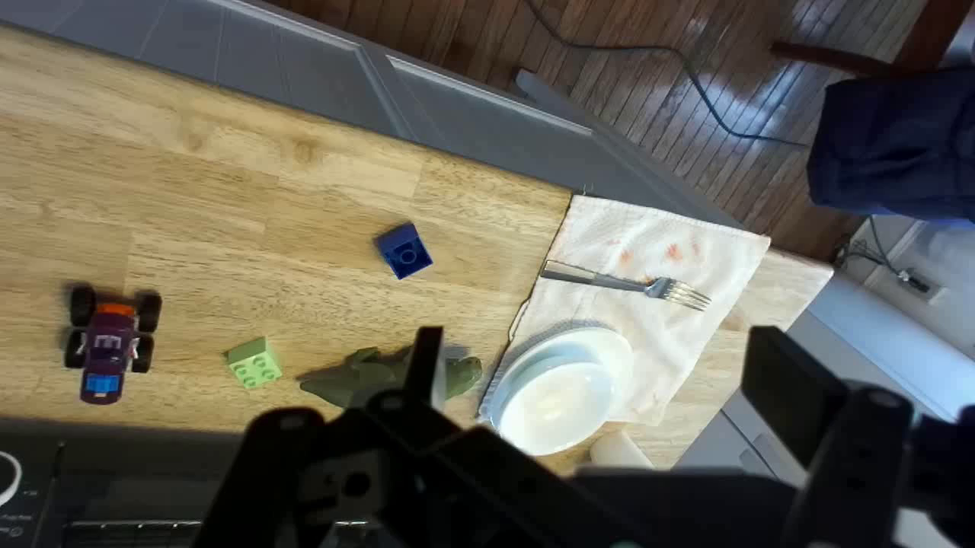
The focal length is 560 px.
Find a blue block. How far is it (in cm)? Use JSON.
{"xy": [404, 250], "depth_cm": 44.6}
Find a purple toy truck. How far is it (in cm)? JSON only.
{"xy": [108, 345], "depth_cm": 39.1}
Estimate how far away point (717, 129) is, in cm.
173.5
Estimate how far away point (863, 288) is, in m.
2.151
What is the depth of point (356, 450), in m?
0.111
